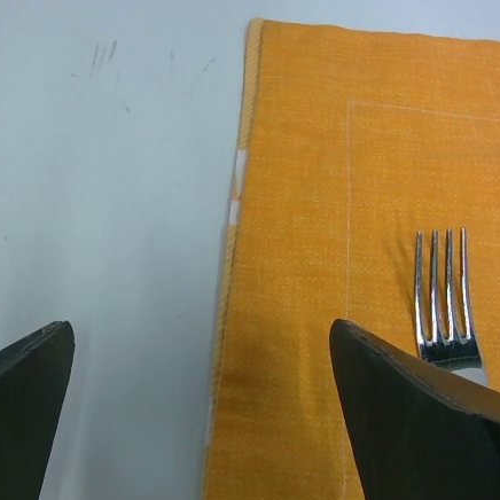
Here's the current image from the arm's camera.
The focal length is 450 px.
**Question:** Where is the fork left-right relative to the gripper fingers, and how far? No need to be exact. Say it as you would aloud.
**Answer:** Ten centimetres to the right

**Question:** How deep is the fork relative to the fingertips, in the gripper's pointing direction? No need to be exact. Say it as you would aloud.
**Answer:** One centimetre

